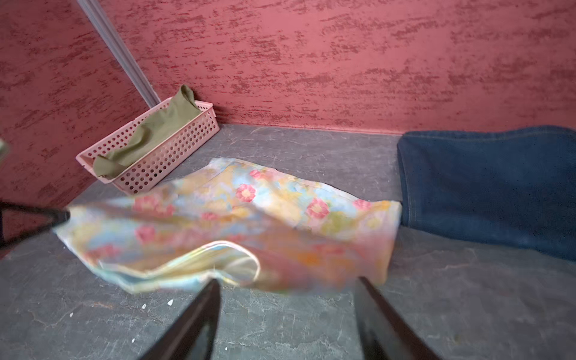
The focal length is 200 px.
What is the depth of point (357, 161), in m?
0.46
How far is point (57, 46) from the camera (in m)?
0.57
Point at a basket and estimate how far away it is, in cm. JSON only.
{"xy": [174, 156], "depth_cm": 57.4}
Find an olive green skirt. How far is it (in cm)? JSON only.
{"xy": [156, 133], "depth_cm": 70.4}
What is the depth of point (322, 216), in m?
0.38
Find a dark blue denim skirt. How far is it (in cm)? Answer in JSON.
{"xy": [486, 187], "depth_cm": 31.5}
